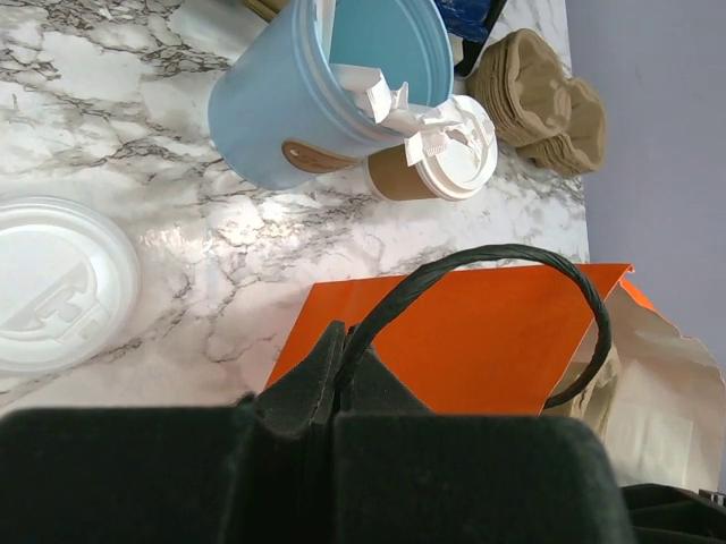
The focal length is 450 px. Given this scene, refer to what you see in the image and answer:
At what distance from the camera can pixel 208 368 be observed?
0.334 m

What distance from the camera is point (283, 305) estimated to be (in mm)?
374

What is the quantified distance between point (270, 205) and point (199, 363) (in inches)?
5.42

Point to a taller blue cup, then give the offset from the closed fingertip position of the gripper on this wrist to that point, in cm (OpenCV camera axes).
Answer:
(285, 125), offset (-4.3, -11.3, 12.4)

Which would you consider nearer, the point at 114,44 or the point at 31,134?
the point at 31,134

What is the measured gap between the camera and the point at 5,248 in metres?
0.231

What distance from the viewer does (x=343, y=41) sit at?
31.6 cm

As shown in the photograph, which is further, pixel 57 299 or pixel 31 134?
pixel 31 134

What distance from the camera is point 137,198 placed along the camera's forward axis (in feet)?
1.013

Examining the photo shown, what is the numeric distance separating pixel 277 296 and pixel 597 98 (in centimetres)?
48.4

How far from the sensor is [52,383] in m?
0.275

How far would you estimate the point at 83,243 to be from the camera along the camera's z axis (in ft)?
0.815

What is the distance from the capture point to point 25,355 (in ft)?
0.745

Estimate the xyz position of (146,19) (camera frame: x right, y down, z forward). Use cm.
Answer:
(-15.8, -18.6, 31.7)

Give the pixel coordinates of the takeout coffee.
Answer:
(437, 159)

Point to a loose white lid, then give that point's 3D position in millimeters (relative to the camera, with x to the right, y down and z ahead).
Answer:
(57,283), at (-168, 4, 239)

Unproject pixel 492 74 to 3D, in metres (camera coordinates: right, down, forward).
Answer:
(0.132, -0.212, 0.461)

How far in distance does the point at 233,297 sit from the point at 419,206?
0.735ft

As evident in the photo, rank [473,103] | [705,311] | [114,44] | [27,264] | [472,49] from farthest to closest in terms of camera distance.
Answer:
[705,311], [472,49], [473,103], [114,44], [27,264]

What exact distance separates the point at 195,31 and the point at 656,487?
1.363 ft
